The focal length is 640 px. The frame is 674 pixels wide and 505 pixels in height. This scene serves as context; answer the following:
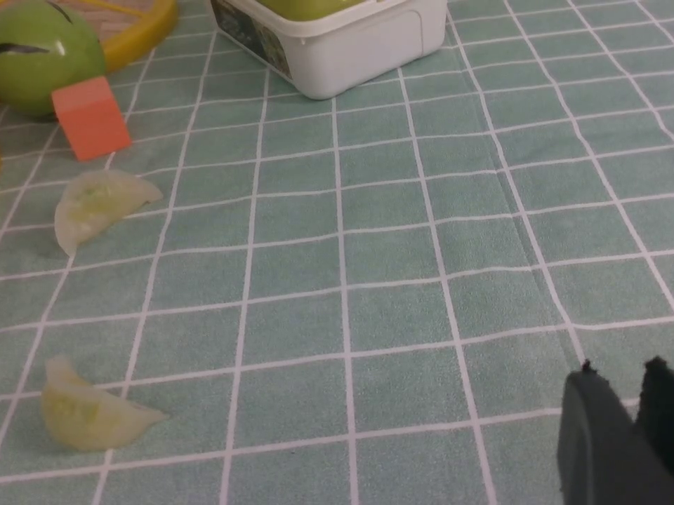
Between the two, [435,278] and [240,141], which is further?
[240,141]

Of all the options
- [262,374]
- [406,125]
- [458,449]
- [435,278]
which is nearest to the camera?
[458,449]

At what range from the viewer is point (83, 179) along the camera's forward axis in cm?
37.7

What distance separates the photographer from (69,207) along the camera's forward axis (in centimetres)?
36.0

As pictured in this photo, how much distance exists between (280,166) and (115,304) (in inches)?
5.01

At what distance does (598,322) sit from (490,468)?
8.5cm

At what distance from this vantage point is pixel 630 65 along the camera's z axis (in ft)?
1.377

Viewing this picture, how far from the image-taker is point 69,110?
39.4 cm

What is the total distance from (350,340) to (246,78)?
26.0cm

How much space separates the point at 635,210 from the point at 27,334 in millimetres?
305

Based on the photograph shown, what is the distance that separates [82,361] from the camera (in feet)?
0.968

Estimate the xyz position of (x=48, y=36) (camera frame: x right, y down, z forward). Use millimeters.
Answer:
(-180, -136, 415)

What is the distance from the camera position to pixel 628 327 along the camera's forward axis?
0.877 feet

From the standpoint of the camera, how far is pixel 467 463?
0.233m

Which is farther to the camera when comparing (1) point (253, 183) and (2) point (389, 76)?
(2) point (389, 76)

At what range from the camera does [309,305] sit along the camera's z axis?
30.1 centimetres

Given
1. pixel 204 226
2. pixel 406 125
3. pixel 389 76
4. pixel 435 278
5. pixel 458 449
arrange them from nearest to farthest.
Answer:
pixel 458 449 → pixel 435 278 → pixel 204 226 → pixel 406 125 → pixel 389 76

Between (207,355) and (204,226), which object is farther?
(204,226)

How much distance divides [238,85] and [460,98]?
160mm

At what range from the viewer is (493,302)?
28.8cm

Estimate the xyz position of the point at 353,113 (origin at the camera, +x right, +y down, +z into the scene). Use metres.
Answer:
(0.011, -0.091, 0.419)

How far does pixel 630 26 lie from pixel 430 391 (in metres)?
0.345

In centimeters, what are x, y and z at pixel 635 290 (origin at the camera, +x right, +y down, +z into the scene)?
(13.4, 1.7, 28.1)
